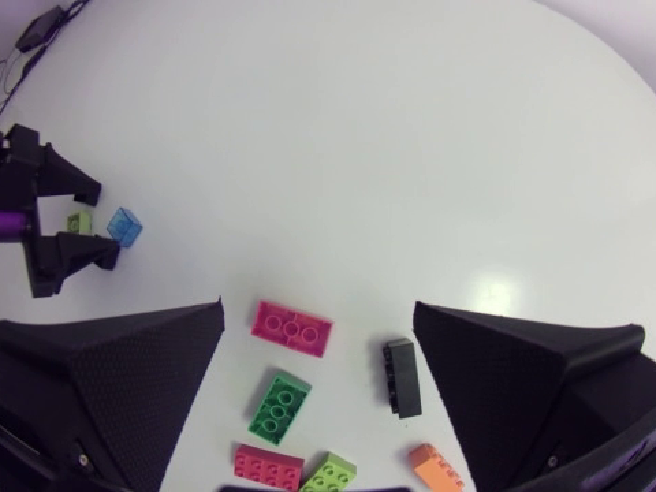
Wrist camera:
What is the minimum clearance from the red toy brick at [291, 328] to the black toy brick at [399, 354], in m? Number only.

0.045

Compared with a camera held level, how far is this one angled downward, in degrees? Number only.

79

